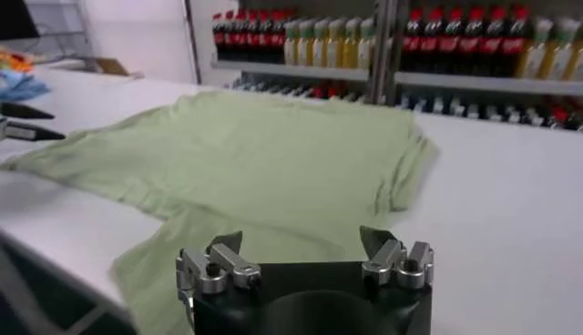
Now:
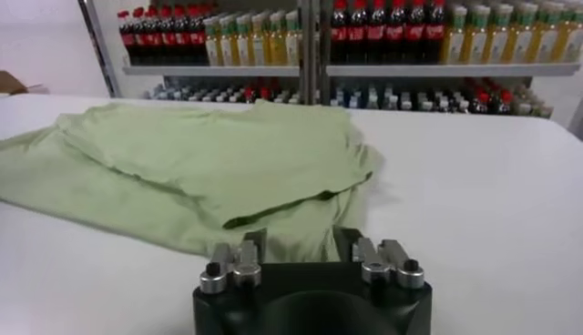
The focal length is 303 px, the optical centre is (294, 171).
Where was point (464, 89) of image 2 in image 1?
[539, 106]
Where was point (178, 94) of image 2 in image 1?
[253, 88]
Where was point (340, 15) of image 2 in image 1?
[414, 25]
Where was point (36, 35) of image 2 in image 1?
[142, 31]
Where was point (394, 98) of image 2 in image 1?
[461, 109]
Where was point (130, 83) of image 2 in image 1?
[214, 76]
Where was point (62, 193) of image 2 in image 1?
[188, 151]
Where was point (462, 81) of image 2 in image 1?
[538, 98]
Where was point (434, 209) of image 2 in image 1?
[475, 196]
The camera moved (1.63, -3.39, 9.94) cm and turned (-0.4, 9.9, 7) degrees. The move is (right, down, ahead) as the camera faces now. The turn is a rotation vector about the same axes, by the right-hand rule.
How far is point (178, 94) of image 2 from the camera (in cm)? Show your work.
Same point in image 1: (253, 88)
Lens distortion: small
Without the rotation = (253, 88) rotated by (0.4, -9.9, -7) degrees = (187, 91)
Shift in x = 187 − 178 = 9 px, too small to triangulate
Depth ≈ 148.2 cm
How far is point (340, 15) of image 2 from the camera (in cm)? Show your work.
Same point in image 1: (414, 25)
Lens distortion: small
Without the rotation = (414, 25) rotated by (0.4, -9.9, -7) degrees = (340, 19)
Shift in y = 19 − 15 = 4 px, too small to triangulate
Depth ≈ 114.9 cm
